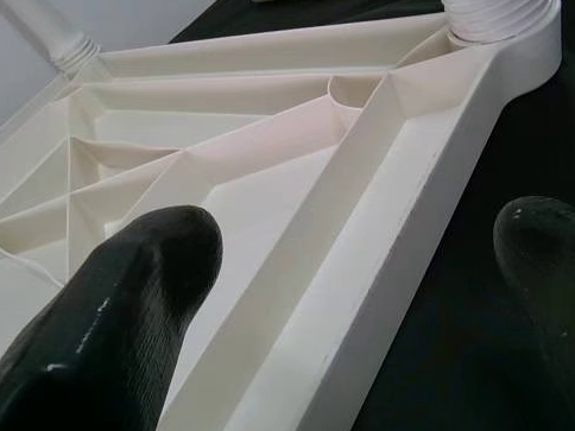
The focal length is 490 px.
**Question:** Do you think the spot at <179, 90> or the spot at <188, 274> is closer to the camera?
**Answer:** spot at <188, 274>

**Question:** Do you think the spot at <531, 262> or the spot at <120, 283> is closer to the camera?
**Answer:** spot at <120, 283>

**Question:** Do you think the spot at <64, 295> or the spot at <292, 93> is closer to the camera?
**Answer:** spot at <64, 295>

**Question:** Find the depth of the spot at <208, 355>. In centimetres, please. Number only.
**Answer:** 12.5

